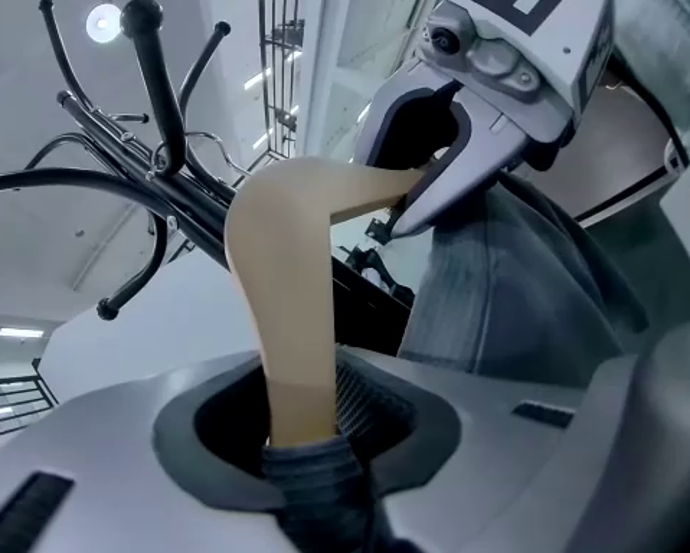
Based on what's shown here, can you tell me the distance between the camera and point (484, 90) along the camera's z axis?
0.274 feet

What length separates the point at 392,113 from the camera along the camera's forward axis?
11.9cm

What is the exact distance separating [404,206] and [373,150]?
46 millimetres

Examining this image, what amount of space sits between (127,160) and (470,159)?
0.817 ft

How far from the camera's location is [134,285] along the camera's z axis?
138mm

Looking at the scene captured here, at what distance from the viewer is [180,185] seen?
12.4 cm

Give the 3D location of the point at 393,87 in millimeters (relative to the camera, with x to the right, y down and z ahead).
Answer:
(39, -124, 115)

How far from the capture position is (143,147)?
0.116 metres

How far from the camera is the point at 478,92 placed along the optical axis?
8.6 centimetres

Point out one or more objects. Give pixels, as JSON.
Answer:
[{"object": "grey garment", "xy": [499, 295]}]

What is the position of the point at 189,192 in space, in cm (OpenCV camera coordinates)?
(-11.5, -6.1, 12.7)

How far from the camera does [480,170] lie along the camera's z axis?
3.92 inches

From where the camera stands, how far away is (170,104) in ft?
0.232

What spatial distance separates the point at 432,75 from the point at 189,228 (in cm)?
19.3
